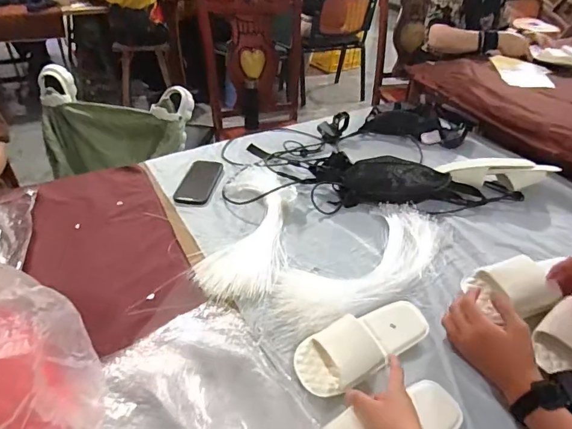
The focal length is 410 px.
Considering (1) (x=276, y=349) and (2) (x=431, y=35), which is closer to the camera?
(1) (x=276, y=349)

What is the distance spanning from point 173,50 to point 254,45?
4.105ft

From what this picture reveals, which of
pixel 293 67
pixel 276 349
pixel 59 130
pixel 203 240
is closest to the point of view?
pixel 276 349

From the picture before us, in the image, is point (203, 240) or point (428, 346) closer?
point (428, 346)

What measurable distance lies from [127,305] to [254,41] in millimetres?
1204

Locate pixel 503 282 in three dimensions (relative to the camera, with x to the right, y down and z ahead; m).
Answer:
(0.366, 0.115, 0.687)

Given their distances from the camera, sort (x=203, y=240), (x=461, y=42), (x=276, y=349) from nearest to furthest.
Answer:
1. (x=276, y=349)
2. (x=203, y=240)
3. (x=461, y=42)

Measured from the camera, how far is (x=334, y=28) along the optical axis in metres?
2.405

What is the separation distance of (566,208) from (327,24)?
6.150 ft

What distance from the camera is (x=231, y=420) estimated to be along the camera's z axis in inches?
21.39

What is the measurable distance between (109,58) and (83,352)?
7.716 feet

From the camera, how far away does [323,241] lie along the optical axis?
2.707 feet

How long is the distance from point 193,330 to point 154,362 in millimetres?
75

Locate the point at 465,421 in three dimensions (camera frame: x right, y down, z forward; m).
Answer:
(0.244, 0.281, 0.554)

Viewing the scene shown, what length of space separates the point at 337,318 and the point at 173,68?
2355mm

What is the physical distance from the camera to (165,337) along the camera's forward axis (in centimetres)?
62.9

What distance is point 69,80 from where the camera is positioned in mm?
1291

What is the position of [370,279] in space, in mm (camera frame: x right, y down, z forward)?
(151, 117, 732)

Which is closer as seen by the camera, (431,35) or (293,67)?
(431,35)

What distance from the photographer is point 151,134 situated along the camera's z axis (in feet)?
4.465

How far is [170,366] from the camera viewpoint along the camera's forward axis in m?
0.587

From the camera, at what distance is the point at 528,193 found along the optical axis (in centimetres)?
91.7

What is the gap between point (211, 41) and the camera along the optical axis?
4.969 feet
